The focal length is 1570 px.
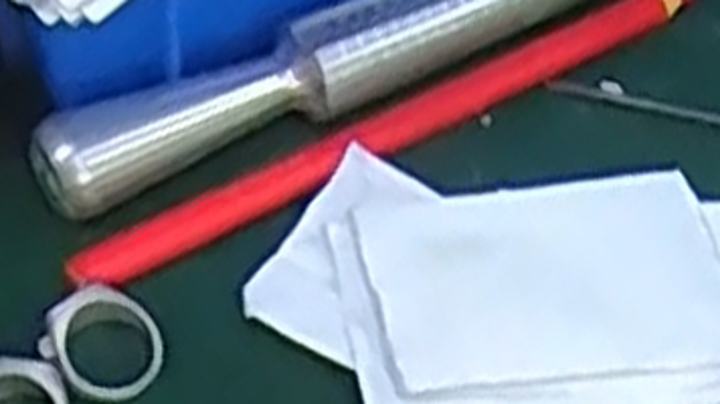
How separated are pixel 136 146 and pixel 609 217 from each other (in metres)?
0.100

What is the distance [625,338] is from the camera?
0.310 m

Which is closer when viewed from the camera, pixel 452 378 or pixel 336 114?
pixel 452 378

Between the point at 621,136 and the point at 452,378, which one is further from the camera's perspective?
the point at 621,136

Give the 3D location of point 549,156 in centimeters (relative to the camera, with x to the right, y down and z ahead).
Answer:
(4.2, -1.0, 35.0)

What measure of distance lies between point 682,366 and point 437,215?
0.190ft

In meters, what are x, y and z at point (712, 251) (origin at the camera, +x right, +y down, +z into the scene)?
(0.073, 0.010, 0.331)

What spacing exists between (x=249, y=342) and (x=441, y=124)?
0.235ft

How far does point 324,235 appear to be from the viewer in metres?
0.324

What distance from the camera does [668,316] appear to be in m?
0.315

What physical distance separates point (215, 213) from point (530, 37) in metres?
0.088

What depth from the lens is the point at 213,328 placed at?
0.313 metres

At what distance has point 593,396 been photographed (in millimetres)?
302

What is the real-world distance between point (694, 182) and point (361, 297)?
82mm

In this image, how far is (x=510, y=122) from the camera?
357 millimetres

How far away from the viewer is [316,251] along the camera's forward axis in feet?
1.055

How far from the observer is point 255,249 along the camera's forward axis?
1.061 feet

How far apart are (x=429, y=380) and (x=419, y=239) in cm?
3.5

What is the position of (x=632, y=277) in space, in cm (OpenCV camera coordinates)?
(5.5, 1.5, 32.1)

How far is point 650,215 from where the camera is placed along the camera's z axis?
334 millimetres

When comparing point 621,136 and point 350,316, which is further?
point 621,136
